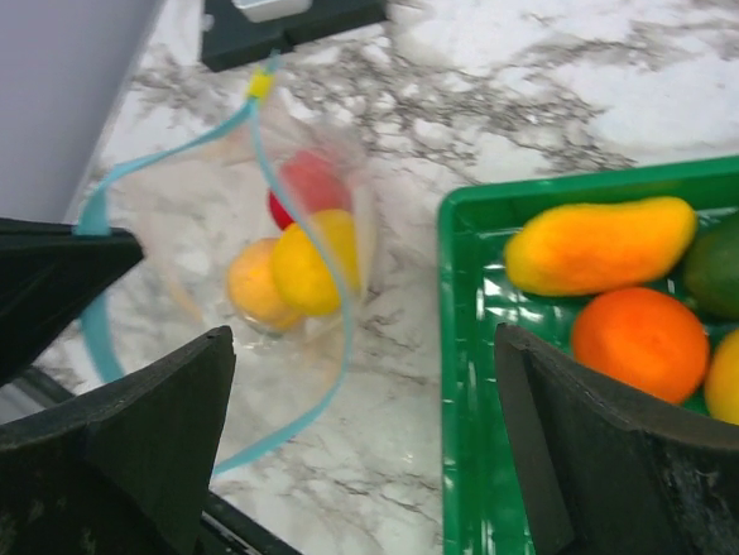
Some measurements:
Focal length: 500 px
Suppose the picture is mirrored top-to-bottom. Is the yellow fruit at [301, 274] then to the right or left of the orange at [636, 334]?

Left

If the gripper needs to retreat from the apple at [310, 180], does it go left or right from the camera's viewpoint?

Right

Which side of the yellow fruit at [301, 274] is the orange at [636, 334] not on, right or left?

Left

